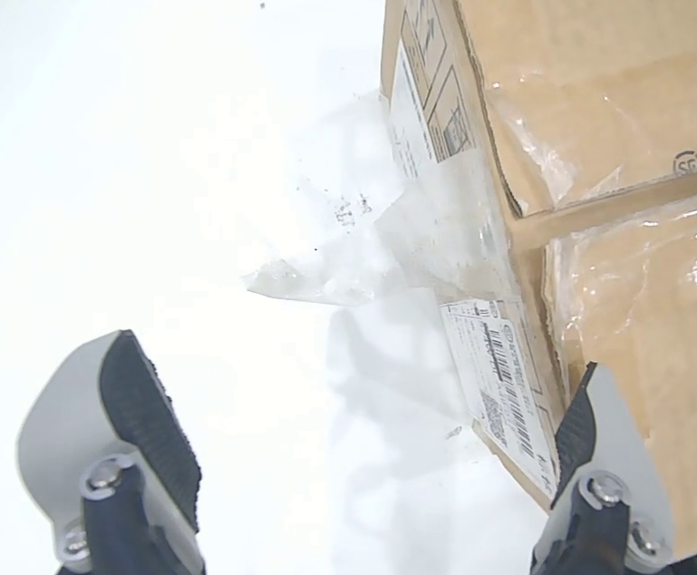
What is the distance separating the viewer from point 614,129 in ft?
0.428

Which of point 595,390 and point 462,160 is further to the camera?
point 462,160

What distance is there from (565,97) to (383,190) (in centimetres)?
16.8

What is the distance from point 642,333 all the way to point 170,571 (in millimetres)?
140

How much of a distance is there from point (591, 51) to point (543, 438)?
0.414ft

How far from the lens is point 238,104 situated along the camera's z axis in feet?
0.971

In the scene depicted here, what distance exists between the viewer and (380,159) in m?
0.294

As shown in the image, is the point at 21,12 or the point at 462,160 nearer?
the point at 462,160

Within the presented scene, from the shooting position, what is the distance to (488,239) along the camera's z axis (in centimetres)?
14.4

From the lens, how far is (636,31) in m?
0.131

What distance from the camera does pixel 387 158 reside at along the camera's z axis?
29.4 cm

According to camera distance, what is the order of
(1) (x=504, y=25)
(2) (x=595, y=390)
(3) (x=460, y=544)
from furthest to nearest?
(3) (x=460, y=544), (1) (x=504, y=25), (2) (x=595, y=390)

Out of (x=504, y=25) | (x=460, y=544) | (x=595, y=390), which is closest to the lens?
(x=595, y=390)

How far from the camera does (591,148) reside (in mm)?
130

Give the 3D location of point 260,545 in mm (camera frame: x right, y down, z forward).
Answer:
(-64, 185, 291)

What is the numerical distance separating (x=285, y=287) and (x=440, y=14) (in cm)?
18.9

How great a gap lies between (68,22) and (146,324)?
8.00 inches

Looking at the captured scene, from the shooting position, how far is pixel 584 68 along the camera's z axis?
13.0 cm

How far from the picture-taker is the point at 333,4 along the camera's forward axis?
29.6 centimetres

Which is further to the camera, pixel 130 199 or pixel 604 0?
pixel 130 199

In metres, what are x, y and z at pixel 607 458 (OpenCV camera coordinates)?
(0.056, 0.036, 0.086)

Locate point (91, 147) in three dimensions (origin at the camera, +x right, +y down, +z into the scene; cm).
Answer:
(-16.9, -9.1, 29.7)

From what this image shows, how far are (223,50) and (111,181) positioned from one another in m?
0.112
